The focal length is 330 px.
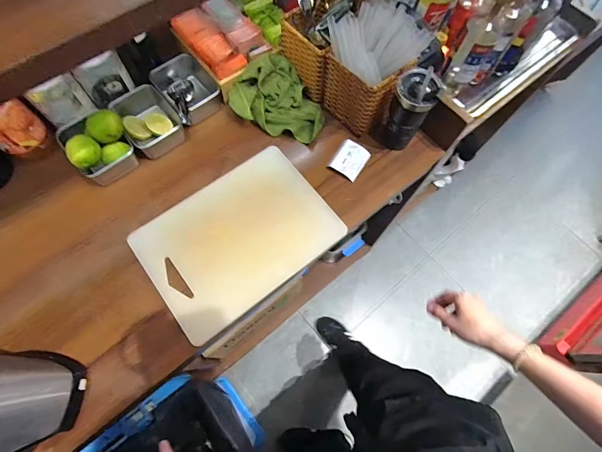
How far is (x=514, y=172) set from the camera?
5.291 feet

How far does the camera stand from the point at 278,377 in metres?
1.32

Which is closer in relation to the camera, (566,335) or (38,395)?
(38,395)

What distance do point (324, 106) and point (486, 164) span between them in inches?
46.90

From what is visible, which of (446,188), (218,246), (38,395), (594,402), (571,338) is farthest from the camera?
(446,188)

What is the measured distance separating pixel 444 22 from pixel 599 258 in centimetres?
139.0

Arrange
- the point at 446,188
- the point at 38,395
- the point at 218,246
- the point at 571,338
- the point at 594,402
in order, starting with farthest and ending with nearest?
1. the point at 446,188
2. the point at 571,338
3. the point at 218,246
4. the point at 38,395
5. the point at 594,402

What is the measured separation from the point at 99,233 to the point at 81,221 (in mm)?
43

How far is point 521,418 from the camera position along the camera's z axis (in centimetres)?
103.5

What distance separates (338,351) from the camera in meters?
1.30

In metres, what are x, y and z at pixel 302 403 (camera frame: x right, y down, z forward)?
(0.006, 0.691, 1.295)

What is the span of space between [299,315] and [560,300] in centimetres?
113.6

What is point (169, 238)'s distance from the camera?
0.63 m

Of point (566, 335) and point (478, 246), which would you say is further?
point (478, 246)

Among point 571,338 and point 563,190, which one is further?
point 563,190

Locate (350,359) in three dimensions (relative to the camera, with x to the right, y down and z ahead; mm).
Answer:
(136, 364, 906)

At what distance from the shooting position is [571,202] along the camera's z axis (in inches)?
62.57

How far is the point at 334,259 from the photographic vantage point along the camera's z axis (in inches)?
54.18

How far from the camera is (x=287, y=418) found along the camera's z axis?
1.27m

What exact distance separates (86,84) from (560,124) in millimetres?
2043

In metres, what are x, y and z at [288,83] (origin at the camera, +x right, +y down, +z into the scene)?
(-0.027, -0.309, 0.723)

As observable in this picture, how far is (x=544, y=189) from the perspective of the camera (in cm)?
161.2

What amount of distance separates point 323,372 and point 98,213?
1.05 m
